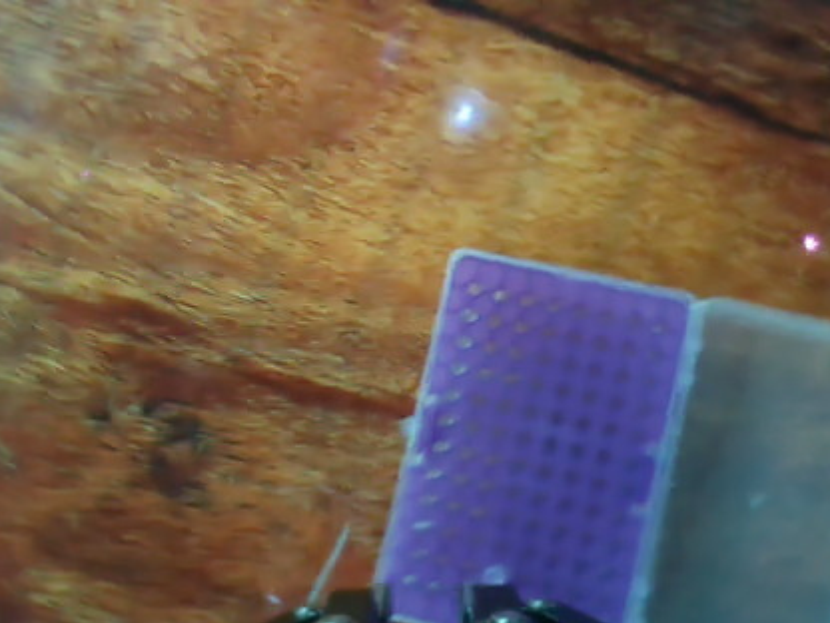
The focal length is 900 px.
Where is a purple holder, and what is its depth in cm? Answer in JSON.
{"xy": [525, 508], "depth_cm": 29.3}
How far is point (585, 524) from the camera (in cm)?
29.2
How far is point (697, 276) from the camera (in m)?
0.34
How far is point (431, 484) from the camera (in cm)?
29.5
